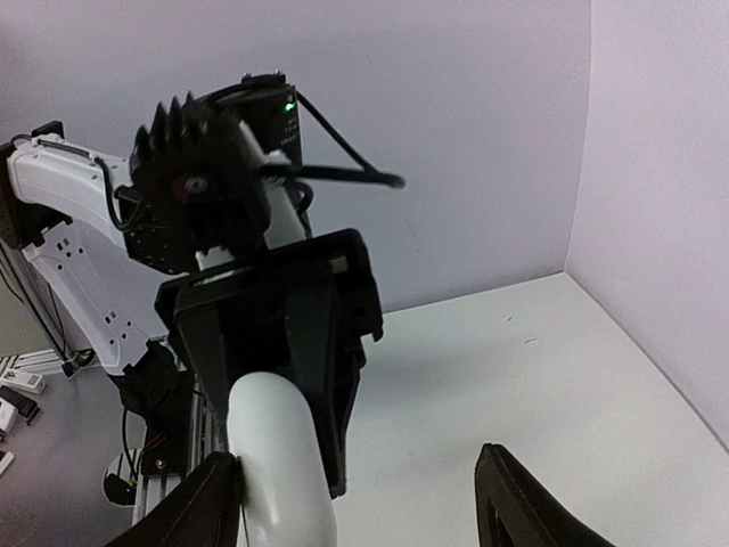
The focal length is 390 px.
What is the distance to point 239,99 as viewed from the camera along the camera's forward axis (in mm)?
191

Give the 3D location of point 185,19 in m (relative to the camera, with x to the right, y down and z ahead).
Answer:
(-0.229, -0.340, 0.414)

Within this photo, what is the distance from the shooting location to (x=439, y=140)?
0.584 m

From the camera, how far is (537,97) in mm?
571

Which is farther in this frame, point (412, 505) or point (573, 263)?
point (573, 263)

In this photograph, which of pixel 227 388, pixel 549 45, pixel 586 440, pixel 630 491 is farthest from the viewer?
pixel 549 45

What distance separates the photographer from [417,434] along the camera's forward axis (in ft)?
1.638

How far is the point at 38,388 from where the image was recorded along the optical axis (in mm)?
571

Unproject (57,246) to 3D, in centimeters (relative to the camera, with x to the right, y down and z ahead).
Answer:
(-33.6, -3.1, 35.1)

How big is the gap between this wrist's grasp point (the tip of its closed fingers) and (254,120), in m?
0.178

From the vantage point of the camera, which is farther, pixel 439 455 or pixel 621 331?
pixel 621 331

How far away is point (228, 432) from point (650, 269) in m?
0.687

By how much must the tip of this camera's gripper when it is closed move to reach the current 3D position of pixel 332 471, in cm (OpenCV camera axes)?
(-0.7, 1.0, 2.0)

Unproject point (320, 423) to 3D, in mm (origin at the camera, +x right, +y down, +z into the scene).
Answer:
(-11, 47, 116)

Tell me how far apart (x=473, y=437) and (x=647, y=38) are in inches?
25.53

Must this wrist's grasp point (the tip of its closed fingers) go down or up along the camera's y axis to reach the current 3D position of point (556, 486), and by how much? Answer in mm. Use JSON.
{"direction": "down", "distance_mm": 214}

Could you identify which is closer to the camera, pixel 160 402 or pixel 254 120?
pixel 254 120

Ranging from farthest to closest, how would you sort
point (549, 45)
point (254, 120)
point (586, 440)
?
point (549, 45) > point (586, 440) > point (254, 120)

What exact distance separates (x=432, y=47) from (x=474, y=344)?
0.475 metres

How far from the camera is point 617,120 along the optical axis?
1.737 ft

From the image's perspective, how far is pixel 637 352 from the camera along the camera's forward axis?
1.806 ft

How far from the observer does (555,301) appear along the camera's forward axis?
27.21 inches

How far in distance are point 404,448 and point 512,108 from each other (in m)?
0.549

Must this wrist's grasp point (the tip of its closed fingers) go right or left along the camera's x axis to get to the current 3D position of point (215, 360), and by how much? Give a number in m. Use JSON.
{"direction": "left", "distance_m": 0.051}

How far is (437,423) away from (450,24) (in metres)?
0.575

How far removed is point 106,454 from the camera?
1.569ft

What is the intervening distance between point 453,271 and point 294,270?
0.608 meters
